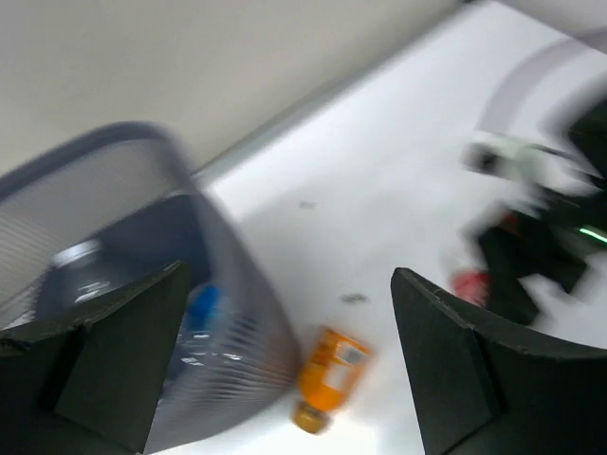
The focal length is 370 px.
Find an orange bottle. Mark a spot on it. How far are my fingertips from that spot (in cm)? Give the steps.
Where the fingertips would meet: at (288, 272), depth ~ 14.9 cm
Orange bottle: at (334, 369), depth ~ 40.6 cm
Forward = object depth - fingertip depth = 40.6 - 14.9 = 25.7 cm
Right of the fingertips ~ 4.0 cm
Down from the fingertips ~ 13.4 cm
Distance = sqrt(forward**2 + right**2 + down**2) = sqrt(25.7**2 + 4.0**2 + 13.4**2) = 29.3 cm
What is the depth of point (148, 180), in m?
0.360
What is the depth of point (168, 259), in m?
0.460
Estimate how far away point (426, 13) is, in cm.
70.6
